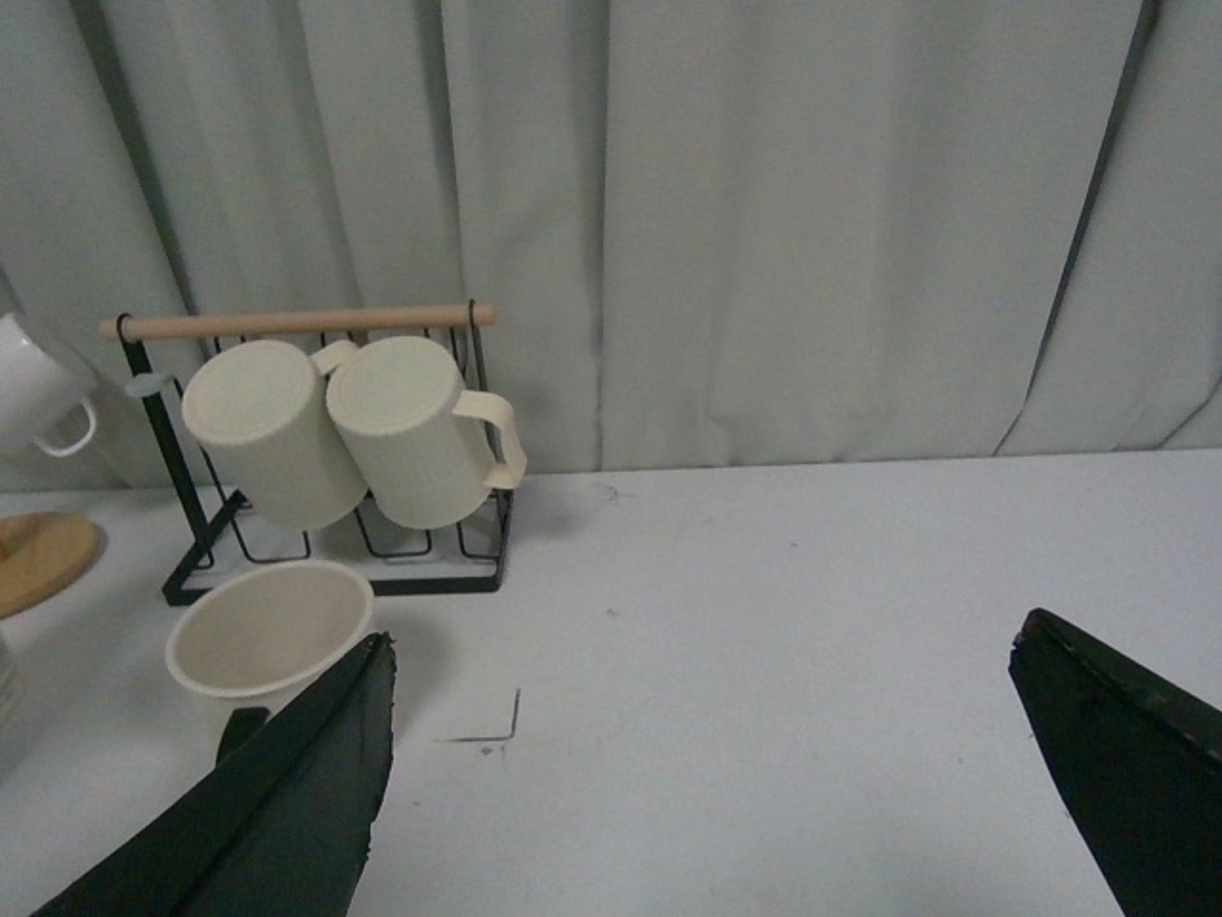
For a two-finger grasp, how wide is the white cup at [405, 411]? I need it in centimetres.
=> 8.4
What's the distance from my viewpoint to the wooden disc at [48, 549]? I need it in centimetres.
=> 54.7
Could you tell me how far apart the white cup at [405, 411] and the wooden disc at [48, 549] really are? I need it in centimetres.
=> 33.8
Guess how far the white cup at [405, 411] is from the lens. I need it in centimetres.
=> 41.3
